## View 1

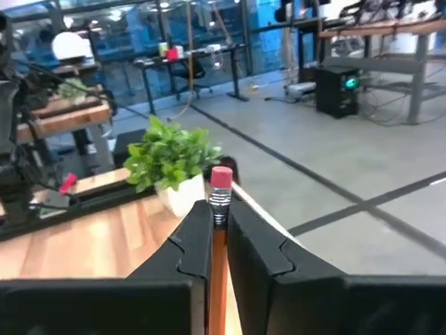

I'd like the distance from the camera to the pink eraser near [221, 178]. 0.10 m
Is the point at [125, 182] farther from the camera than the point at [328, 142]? no
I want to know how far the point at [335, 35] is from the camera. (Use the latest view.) 3.35 m
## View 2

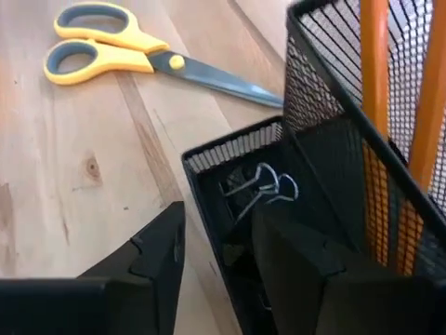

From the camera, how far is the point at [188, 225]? 0.17 m
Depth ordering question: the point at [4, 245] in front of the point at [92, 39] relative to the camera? yes
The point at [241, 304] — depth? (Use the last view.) 0.15 m
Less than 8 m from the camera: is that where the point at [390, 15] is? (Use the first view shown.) yes
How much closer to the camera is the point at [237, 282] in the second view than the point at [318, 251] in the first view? 1.44 m
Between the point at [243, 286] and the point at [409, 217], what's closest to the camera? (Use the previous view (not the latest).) the point at [243, 286]
